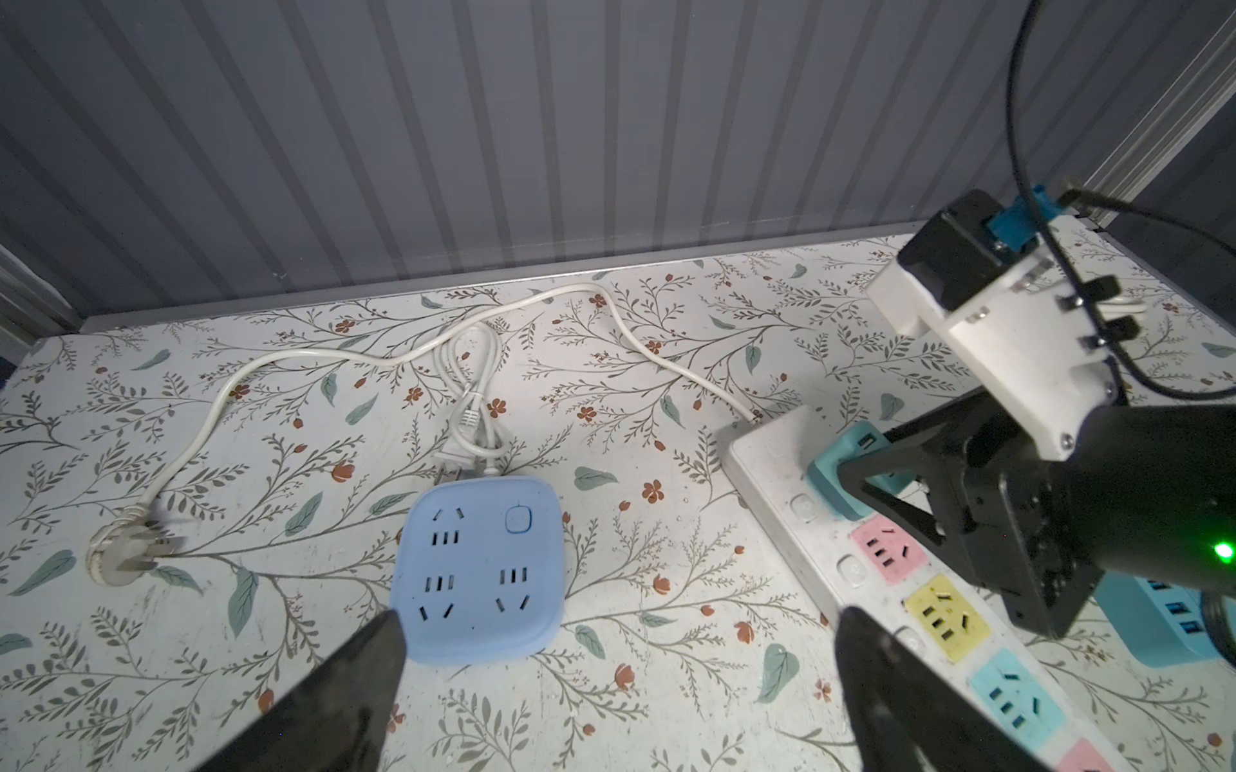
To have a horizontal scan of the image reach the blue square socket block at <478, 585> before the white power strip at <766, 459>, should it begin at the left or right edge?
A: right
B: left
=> B
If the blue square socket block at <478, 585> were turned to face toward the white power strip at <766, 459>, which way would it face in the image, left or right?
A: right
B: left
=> A
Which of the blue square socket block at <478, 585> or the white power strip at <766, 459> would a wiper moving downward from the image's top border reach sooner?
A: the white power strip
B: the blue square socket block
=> A
